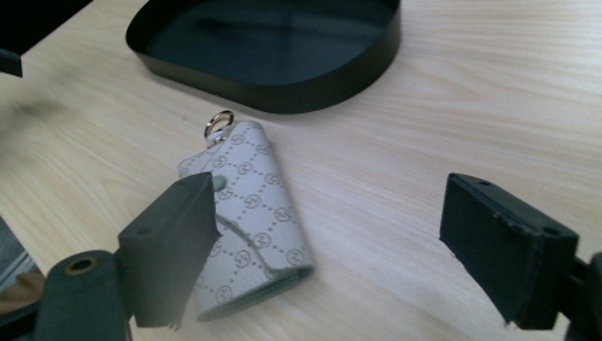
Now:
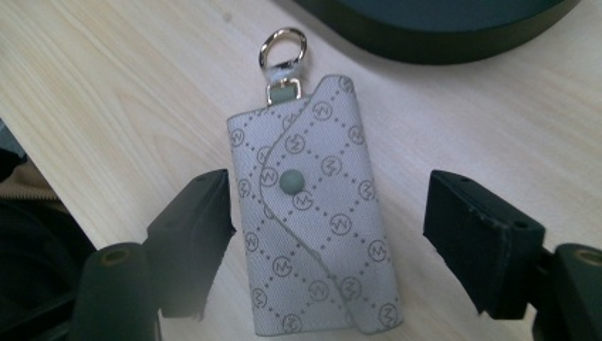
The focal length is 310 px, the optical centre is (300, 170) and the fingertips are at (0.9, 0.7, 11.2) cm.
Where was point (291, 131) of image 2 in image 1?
[217, 154]
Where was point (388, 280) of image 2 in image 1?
[293, 234]
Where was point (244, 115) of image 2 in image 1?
[189, 159]
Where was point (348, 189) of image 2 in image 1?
[257, 179]
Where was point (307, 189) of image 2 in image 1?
[228, 185]
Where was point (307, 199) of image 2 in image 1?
[228, 192]
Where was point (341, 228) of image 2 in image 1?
[253, 203]
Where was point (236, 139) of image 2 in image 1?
[183, 175]
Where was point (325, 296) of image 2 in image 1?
[248, 261]
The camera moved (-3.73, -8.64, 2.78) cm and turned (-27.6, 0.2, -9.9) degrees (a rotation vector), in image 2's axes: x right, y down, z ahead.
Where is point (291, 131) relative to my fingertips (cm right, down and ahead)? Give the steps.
Same point in image 1: (217, 154)
Lens distortion: small
Without the rotation = (217, 154) rotated by (27.6, -0.2, 9.9) degrees = (221, -30)
Parallax in y = -30 - 131 = -161 px
Pixels from centre = -30 - 170 = -200 px
Depth = (focal length * move down - pixels from centre * move ahead) / parallax = (310 * (-8.64) - (-200) * 2.78) / (-161) = (-2678.4 - (-556)) / (-161) = -2122.4 / (-161) = 13.2 cm
Right of the camera = (x - centre x) * depth / focal length = (291 - 300) * 13.2 / 310 = -0.4 cm
Down from the camera = (y - centre y) * depth / focal length = (131 - 170) * 13.2 / 310 = -1.7 cm
From the fingertips = (right, down, depth) - fingertips = (-0.4, -1.7, 13.2) - (0.9, 0.7, 11.2) = (-1.3, -2.4, 2.0) cm
Between the fingers? no
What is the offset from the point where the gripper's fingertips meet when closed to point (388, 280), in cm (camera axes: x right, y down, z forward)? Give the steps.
Same point in image 1: (293, 234)
Lens distortion: small
Without the rotation = (293, 234) rotated by (27.6, -0.2, 9.9) degrees = (294, 80)
Parallax in y = 80 - 280 = -200 px
Pixels from centre = 80 - 170 = -90 px
Depth = (focal length * move down - pixels from centre * move ahead) / parallax = (310 * (-8.64) - (-90) * 2.78) / (-200) = (-2678.4 - (-250.2)) / (-200) = -2428.2 / (-200) = 12.1 cm
Right of the camera = (x - centre x) * depth / focal length = (388 - 300) * 12.1 / 310 = 3.4 cm
Down from the camera = (y - centre y) * depth / focal length = (280 - 170) * 12.1 / 310 = 4.3 cm
From the fingertips = (right, down, depth) - fingertips = (3.4, 4.3, 12.1) - (0.9, 0.7, 11.2) = (2.5, 3.6, 0.9) cm
Between the fingers? no
